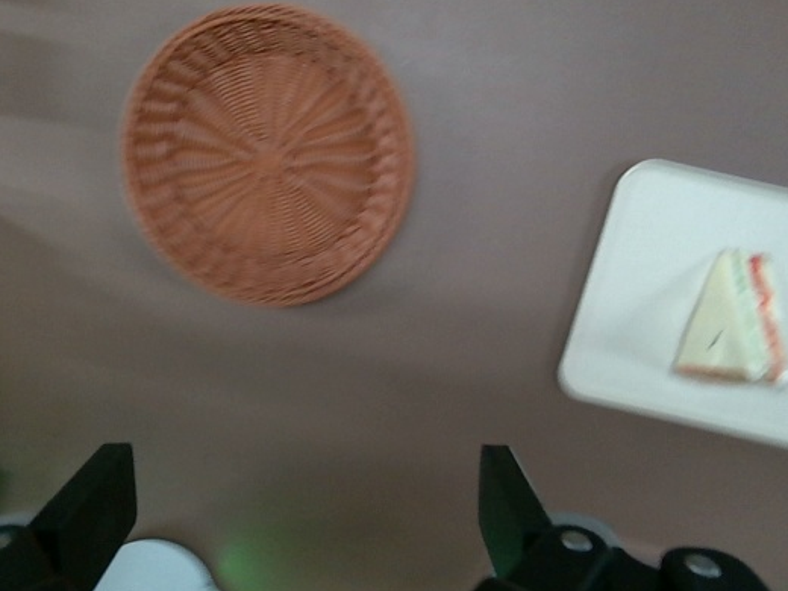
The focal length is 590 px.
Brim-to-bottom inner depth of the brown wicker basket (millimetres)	45
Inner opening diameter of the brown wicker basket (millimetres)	269
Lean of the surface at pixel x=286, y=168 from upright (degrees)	88
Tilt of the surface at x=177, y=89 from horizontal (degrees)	49
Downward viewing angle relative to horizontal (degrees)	76
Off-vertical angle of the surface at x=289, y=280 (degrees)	43
